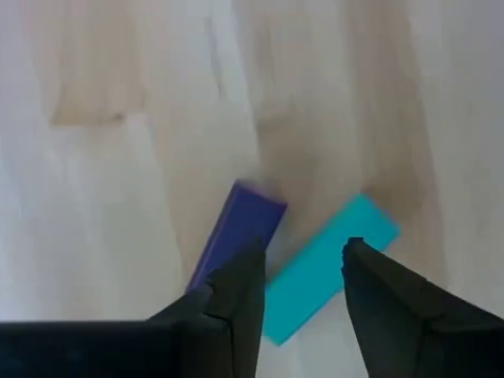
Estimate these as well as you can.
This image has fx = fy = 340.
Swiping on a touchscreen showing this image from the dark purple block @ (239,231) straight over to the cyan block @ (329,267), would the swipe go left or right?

Right

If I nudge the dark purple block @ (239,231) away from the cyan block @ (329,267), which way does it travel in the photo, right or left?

Left

